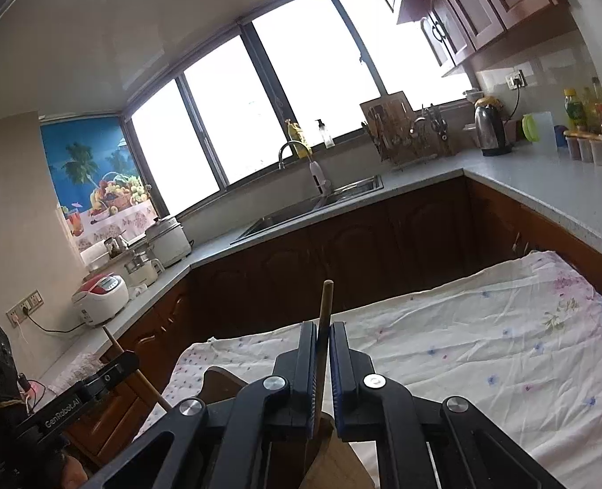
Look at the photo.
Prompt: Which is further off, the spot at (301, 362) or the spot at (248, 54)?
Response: It's the spot at (248, 54).

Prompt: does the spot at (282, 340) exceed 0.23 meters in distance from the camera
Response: yes

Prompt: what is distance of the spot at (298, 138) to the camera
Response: 1.59 meters, roughly.

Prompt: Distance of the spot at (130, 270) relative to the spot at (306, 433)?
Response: About 1.64 meters, straight-line.

